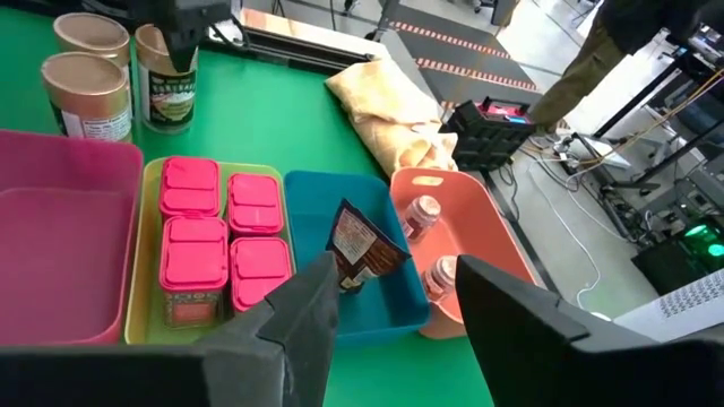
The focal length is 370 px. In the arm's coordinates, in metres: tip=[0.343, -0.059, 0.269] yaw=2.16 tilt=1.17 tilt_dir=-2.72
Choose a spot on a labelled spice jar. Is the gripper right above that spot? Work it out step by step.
Labelled spice jar: pixel (421, 216)
Going straight down, the gripper lands: below the image
Offset right in the image ~ 0.145 m
Offset up in the image ~ 0.247 m
Image right, in the arm's axes = (cos(yaw), sin(yaw)) = (cos(2.16), sin(2.16)) = (-0.556, 0.831)
Image up, in the arm's axes = (-sin(yaw), cos(yaw)) = (-0.831, -0.556)
Move = offset right * image right + offset up * image up = 0.145 * (-0.556, 0.831) + 0.247 * (-0.831, -0.556) = (-0.286, -0.017) m
New position = tip + move = (0.343, -0.059) + (-0.286, -0.017) = (0.057, -0.076) m
Distance to move = sqrt((-0.286)**2 + (-0.017)**2) = 0.287 m
Lined up (within 0.02 m)? 0.287 >= 0.02, so no
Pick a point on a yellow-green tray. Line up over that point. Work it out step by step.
Yellow-green tray: pixel (147, 329)
Going straight down, the gripper lands: below the image
Offset right in the image ~ -0.106 m
Offset up in the image ~ 0.077 m
Image right, in the arm's axes = (cos(yaw), sin(yaw)) = (cos(2.16), sin(2.16)) = (-0.556, 0.831)
Image up, in the arm's axes = (-sin(yaw), cos(yaw)) = (-0.831, -0.556)
Move = offset right * image right + offset up * image up = -0.106 * (-0.556, 0.831) + 0.077 * (-0.831, -0.556) = (-0.005, -0.131) m
New position = tip + move = (0.343, -0.059) + (-0.005, -0.131) = (0.338, -0.190) m
Distance to move = sqrt((-0.005)**2 + (-0.131)**2) = 0.131 m
Lined up before moving (within 0.02 m)? 0.131 >= 0.02, so no
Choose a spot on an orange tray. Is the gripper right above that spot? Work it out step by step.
Orange tray: pixel (468, 232)
Going straight down, the gripper lands: below the image
Offset right in the image ~ 0.231 m
Offset up in the image ~ 0.265 m
Image right, in the arm's axes = (cos(yaw), sin(yaw)) = (cos(2.16), sin(2.16)) = (-0.556, 0.831)
Image up, in the arm's axes = (-sin(yaw), cos(yaw)) = (-0.831, -0.556)
Move = offset right * image right + offset up * image up = 0.231 * (-0.556, 0.831) + 0.265 * (-0.831, -0.556) = (-0.349, 0.045) m
New position = tip + move = (0.343, -0.059) + (-0.349, 0.045) = (-0.006, -0.014) m
Distance to move = sqrt((-0.349)**2 + 0.045**2) = 0.352 m
Lined up (within 0.02 m)? 0.352 >= 0.02, so no
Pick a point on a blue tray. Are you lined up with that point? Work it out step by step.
Blue tray: pixel (382, 312)
Going straight down, the gripper lands: below the image
Offset right in the image ~ 0.114 m
Offset up in the image ~ 0.139 m
Image right, in the arm's axes = (cos(yaw), sin(yaw)) = (cos(2.16), sin(2.16)) = (-0.556, 0.831)
Image up, in the arm's axes = (-sin(yaw), cos(yaw)) = (-0.831, -0.556)
Move = offset right * image right + offset up * image up = 0.114 * (-0.556, 0.831) + 0.139 * (-0.831, -0.556) = (-0.179, 0.017) m
New position = tip + move = (0.343, -0.059) + (-0.179, 0.017) = (0.164, -0.042) m
Distance to move = sqrt((-0.179)**2 + 0.017**2) = 0.180 m
Lined up (within 0.02 m)? 0.180 >= 0.02, so no
